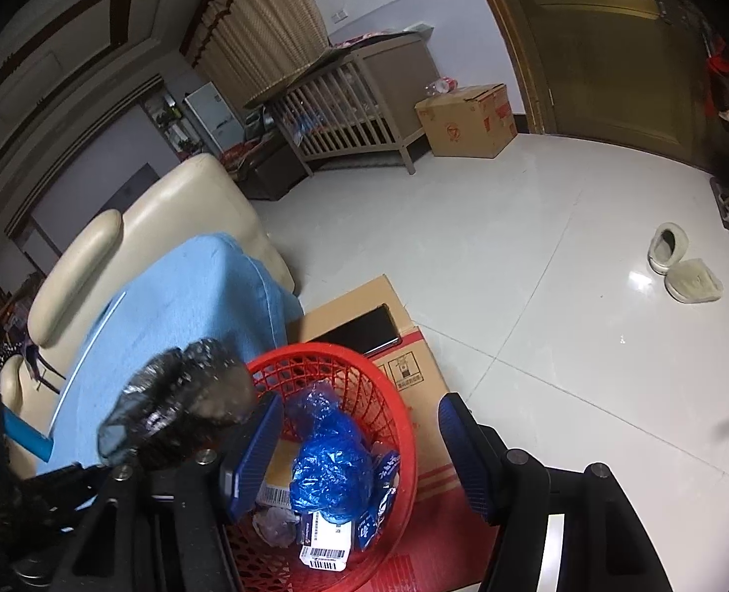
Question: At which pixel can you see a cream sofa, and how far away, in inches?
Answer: [195, 199], 32 inches

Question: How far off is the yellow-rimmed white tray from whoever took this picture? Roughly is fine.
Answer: Not visible.

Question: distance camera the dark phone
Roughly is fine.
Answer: 17 inches.

